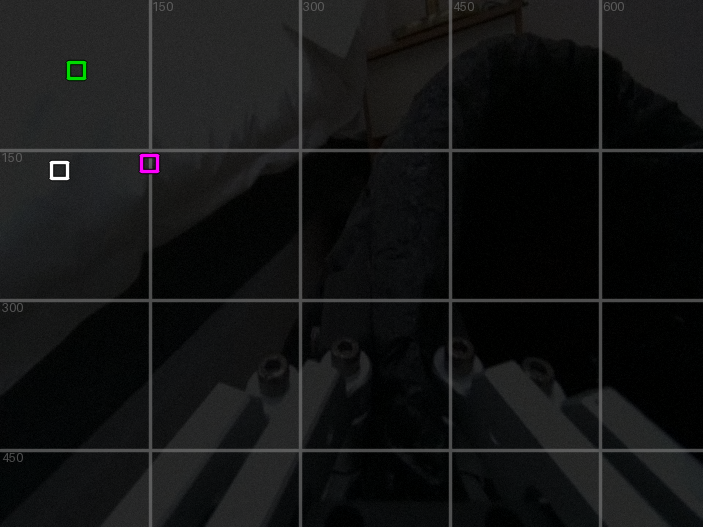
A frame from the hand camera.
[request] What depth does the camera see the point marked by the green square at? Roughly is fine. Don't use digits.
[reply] Thirty-two centimetres
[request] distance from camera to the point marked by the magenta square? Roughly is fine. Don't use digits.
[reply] Thirty-seven centimetres
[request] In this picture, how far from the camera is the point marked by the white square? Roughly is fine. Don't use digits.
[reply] Twenty-nine centimetres
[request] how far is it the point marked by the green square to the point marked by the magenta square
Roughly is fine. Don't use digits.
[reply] Eight centimetres
